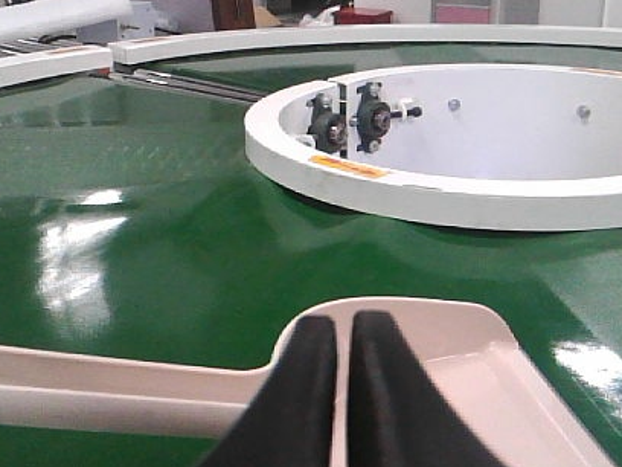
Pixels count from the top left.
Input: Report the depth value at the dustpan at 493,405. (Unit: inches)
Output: I'd estimate 16.0 inches.
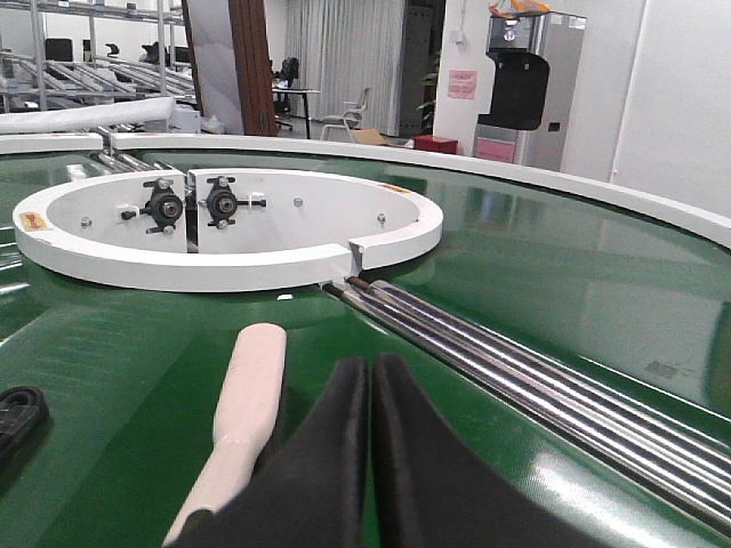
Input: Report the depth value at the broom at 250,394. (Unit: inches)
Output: I'd estimate 13.7 inches.
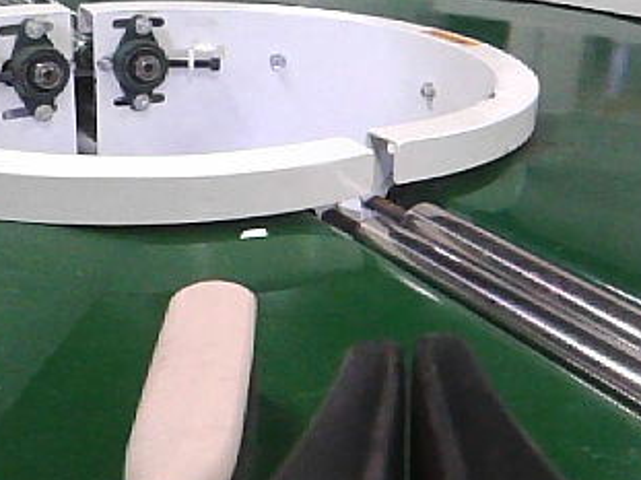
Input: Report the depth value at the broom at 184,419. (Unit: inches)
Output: I'd estimate 14.0 inches.
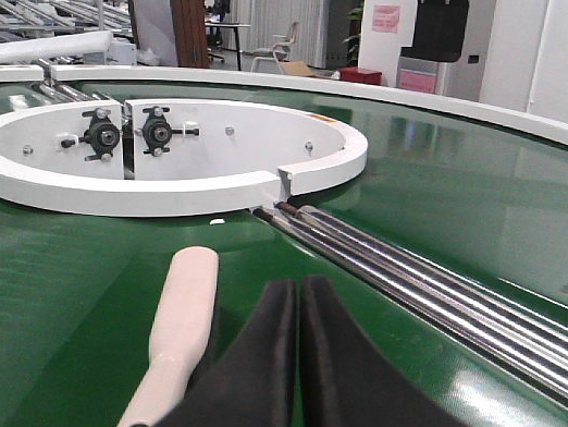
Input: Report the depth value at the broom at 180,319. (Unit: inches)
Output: I'd estimate 13.8 inches.
